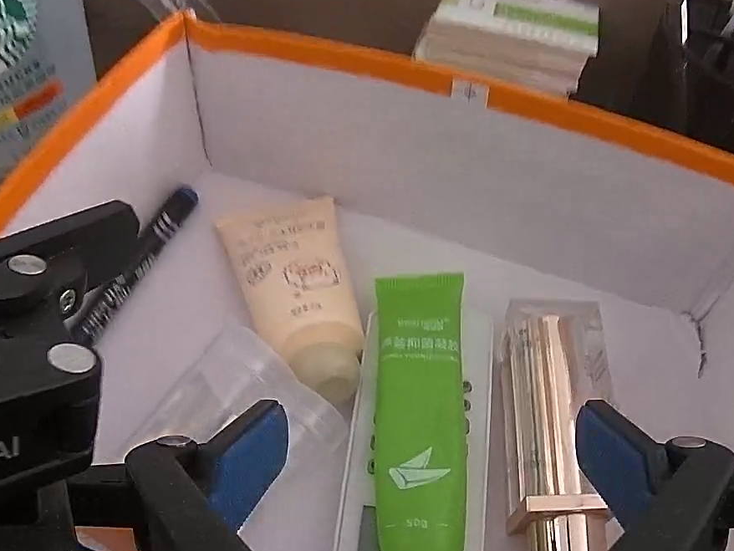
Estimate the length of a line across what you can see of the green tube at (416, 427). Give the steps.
Real size ≈ 3.5 cm
Edges: (373, 427), (467, 428)
Size in the image = √((467 - 373)² + (428 - 427)²) = 94 px
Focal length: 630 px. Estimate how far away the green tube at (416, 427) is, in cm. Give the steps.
Distance = focal length × real size / size in the image = 630 × 3.5 / 94 = 23.5 cm
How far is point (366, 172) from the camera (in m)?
0.299
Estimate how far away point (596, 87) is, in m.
0.390
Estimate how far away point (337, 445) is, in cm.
24.2
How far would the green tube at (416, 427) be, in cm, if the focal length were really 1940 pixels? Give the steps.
Distance = focal length × real size / size in the image = 1940 × 3.5 / 94 = 72.2 cm
